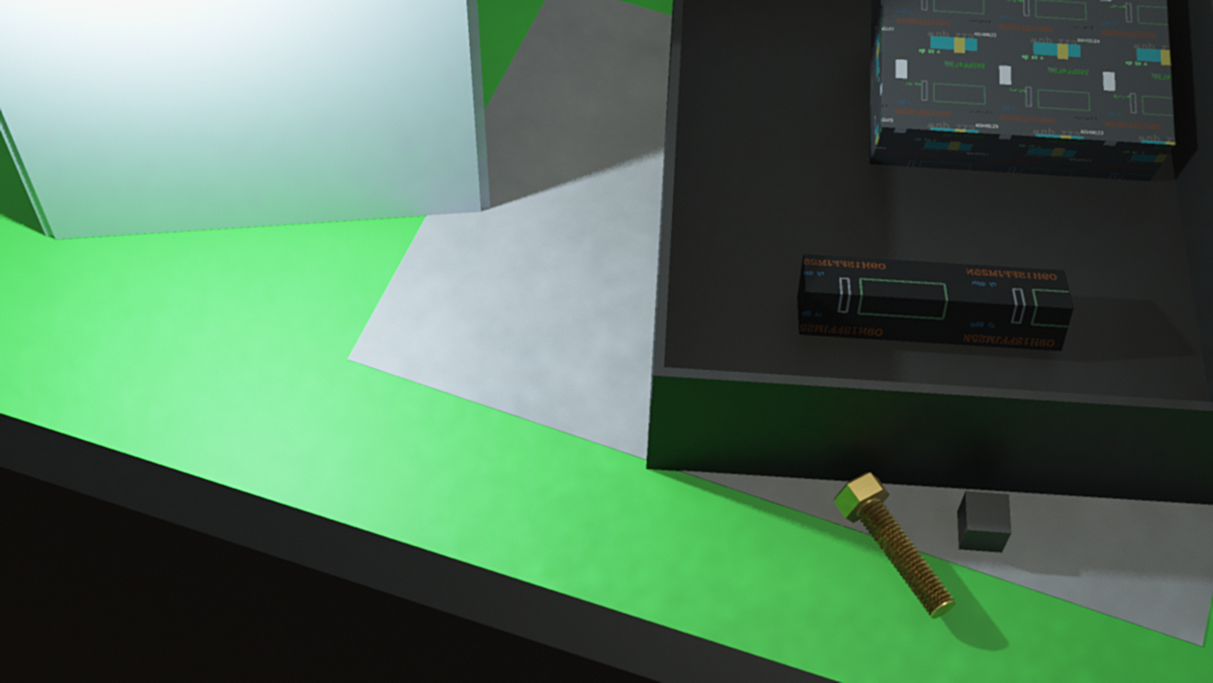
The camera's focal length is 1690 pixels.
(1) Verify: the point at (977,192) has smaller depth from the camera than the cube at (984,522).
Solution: no
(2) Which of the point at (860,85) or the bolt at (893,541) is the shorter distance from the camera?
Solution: the bolt at (893,541)
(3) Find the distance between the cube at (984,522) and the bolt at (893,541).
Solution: 0.061m
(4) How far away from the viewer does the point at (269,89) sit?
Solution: 1.140m
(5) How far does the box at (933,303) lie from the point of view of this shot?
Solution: 1.175m
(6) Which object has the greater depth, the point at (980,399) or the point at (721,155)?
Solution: the point at (721,155)
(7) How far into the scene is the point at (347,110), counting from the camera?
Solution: 1.165m
